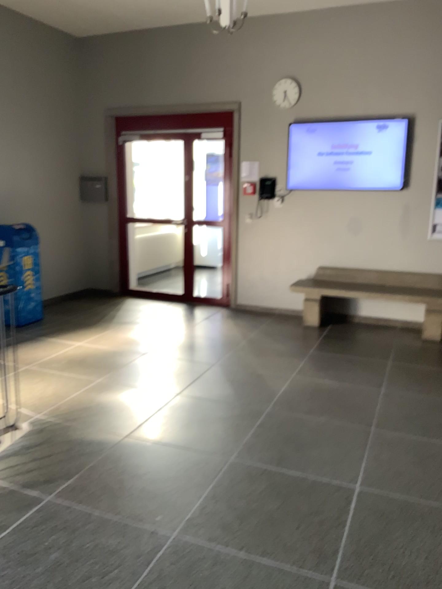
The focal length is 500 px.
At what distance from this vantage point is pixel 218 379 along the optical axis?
393 cm

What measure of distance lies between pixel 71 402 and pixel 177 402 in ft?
2.42

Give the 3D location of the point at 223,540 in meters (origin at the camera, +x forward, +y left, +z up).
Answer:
(2.13, -0.01, -1.06)

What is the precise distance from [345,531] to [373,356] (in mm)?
2543

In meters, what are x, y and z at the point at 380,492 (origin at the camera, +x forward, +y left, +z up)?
(2.49, -0.79, -1.00)

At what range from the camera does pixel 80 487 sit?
250cm

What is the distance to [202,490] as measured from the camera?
8.18ft

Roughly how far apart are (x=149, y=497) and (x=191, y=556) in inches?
18.4

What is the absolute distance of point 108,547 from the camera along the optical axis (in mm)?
2088

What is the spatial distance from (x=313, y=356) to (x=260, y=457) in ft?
6.10

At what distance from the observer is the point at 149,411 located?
3.35 m

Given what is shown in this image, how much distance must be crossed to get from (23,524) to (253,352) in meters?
2.70

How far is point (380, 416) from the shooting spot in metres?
3.33

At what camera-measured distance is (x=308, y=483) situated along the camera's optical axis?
2561mm

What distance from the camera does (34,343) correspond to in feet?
15.3

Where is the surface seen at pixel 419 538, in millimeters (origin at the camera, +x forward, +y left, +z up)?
(2172, -861, -1074)

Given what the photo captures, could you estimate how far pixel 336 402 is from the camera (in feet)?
11.6
